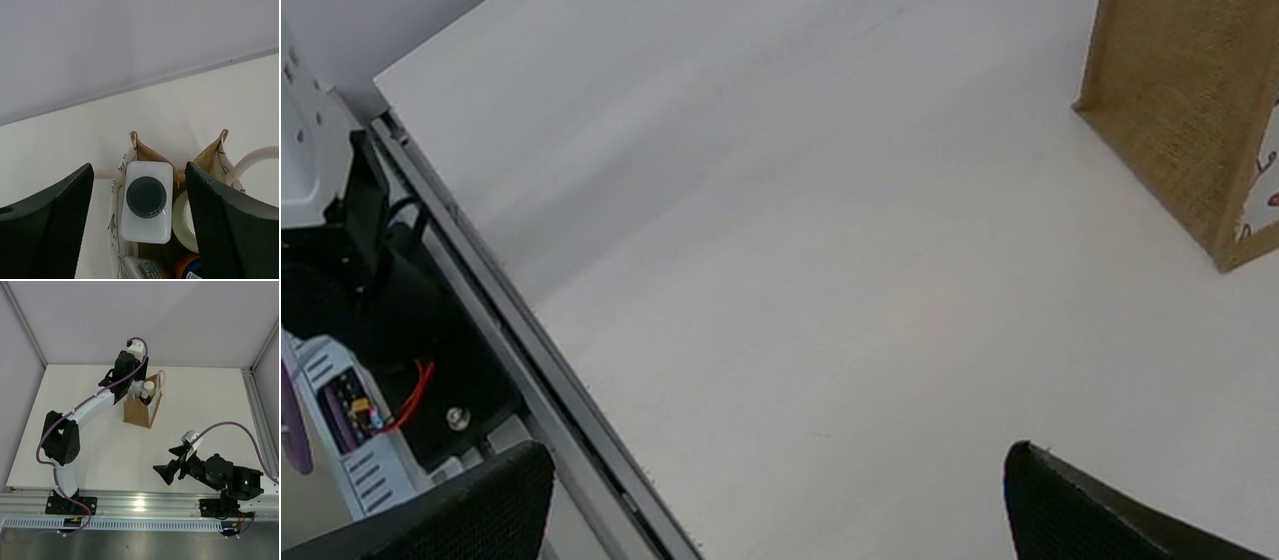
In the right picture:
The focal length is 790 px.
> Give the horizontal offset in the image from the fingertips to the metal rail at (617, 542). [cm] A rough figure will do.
About 8 cm left.
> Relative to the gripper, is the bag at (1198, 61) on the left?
No.
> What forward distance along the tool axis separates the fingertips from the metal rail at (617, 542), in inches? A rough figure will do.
Still 4 in.
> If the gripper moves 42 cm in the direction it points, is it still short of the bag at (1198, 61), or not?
No.
